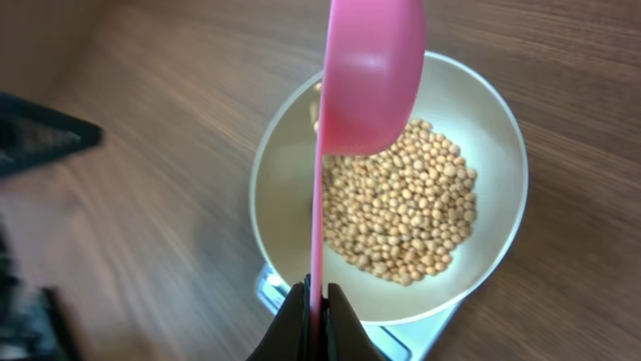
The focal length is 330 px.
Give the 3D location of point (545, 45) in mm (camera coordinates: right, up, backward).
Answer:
(186, 110, -262)

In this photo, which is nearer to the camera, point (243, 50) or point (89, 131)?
point (89, 131)

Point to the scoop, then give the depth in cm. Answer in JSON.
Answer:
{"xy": [371, 69], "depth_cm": 10.8}

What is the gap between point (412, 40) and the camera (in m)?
0.109

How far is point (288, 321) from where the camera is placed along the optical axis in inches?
2.72

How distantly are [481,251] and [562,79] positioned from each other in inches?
6.62

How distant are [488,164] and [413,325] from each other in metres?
0.125

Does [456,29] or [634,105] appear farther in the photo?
[456,29]

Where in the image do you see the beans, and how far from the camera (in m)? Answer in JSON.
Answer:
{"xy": [411, 210], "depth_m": 0.228}

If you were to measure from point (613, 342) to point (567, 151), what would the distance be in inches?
4.98

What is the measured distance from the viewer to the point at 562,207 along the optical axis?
22.9 centimetres

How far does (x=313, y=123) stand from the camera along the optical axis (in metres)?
0.257

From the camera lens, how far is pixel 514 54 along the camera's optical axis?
0.272 m

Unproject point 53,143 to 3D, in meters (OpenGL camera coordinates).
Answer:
(-0.173, 0.024, -0.211)

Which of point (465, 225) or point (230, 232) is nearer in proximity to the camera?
point (465, 225)

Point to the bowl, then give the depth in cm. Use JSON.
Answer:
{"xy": [501, 231], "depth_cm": 16.6}

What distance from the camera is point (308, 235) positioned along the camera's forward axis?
0.256 metres

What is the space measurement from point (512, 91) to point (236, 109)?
0.302 metres

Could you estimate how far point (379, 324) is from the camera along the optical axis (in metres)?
0.168

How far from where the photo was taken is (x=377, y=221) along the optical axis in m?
0.236
